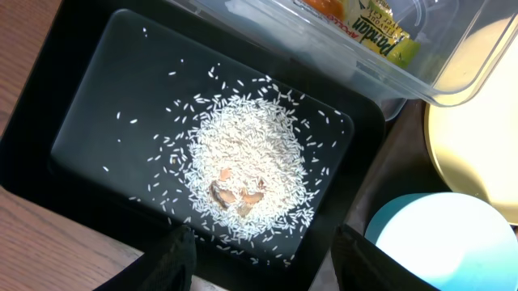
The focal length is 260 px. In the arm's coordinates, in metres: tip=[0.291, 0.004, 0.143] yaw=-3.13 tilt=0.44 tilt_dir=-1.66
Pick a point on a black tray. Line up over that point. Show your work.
Black tray: pixel (82, 199)
Spot straight below the gripper: (252, 179)
Error right in the image ≈ -0.154 m
Error up in the image ≈ -0.018 m
Image right, in the arm's axes = (cos(yaw), sin(yaw)) = (cos(-3.13), sin(-3.13)) = (-1.000, -0.012)
Image up, in the arm's axes = (-sin(yaw), cos(yaw)) = (0.012, -1.000)
Move = error right × image right + error up × image up = -0.154 × (-1.000, -0.012) + (-0.018) × (0.012, -1.000) = (0.154, 0.020) m
New position = tip + move = (0.291, 0.004) + (0.154, 0.020) = (0.445, 0.024) m
Distance to move = √(0.154² + 0.020²) = 0.155 m
Lined up to begin with (within 0.02 m)? 0.155 ≥ 0.02, so no
